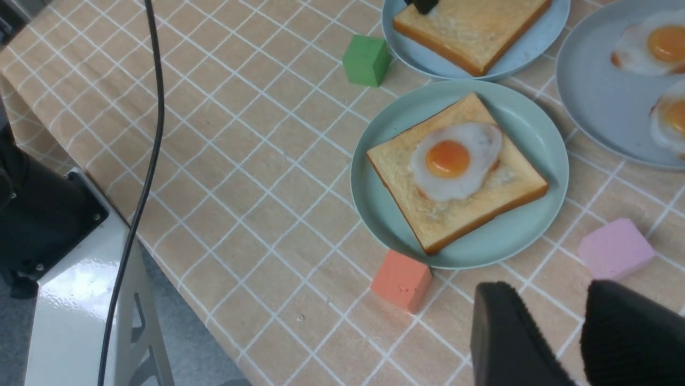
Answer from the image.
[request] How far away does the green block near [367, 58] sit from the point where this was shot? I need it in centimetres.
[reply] About 48.0 centimetres.
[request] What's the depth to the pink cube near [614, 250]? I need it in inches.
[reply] 13.9 inches.
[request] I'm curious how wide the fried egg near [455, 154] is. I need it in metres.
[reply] Just about 0.074 metres.
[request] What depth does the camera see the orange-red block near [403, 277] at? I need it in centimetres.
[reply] Somewhere near 37.9 centimetres.
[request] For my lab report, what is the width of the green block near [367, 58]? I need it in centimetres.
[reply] I'd estimate 4.8 centimetres.
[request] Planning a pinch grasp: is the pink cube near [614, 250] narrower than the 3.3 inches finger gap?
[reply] Yes.
